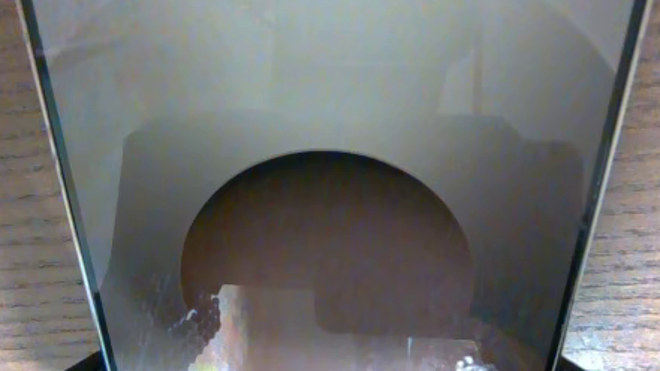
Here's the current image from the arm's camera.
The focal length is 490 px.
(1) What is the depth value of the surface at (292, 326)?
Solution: Somewhere near 8.1 centimetres.
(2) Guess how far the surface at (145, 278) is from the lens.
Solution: Approximately 7.7 centimetres.
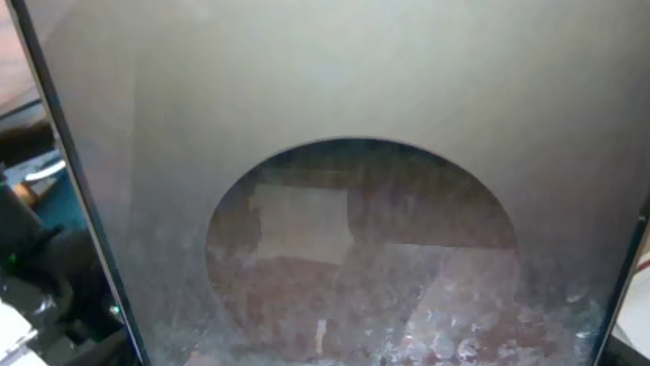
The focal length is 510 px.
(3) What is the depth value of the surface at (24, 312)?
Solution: Somewhere near 45.3 centimetres.
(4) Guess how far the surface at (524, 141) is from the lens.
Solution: Approximately 6.4 centimetres.
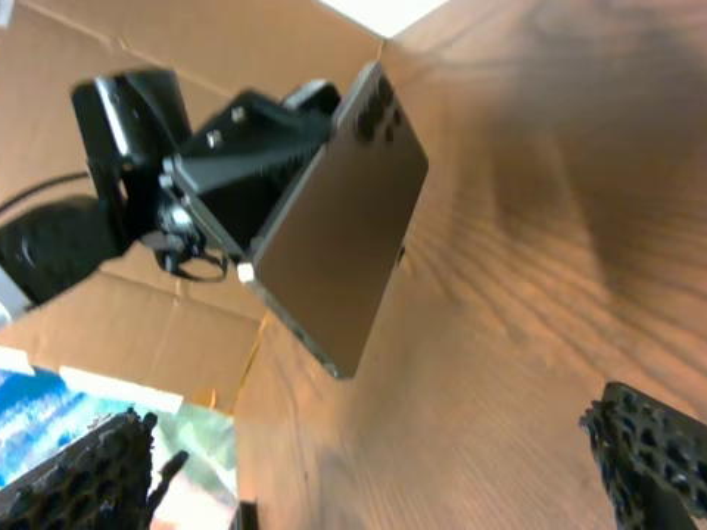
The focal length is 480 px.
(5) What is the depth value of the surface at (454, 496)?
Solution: Somewhere near 29.7 centimetres.
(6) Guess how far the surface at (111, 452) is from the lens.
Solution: Approximately 7.9 centimetres.
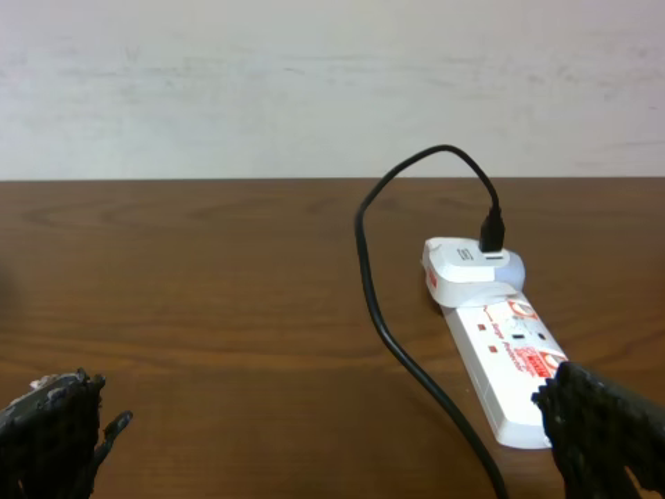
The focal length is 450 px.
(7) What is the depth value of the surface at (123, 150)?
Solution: Somewhere near 58.2 centimetres.
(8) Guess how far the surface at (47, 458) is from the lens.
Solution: Approximately 7.6 centimetres.
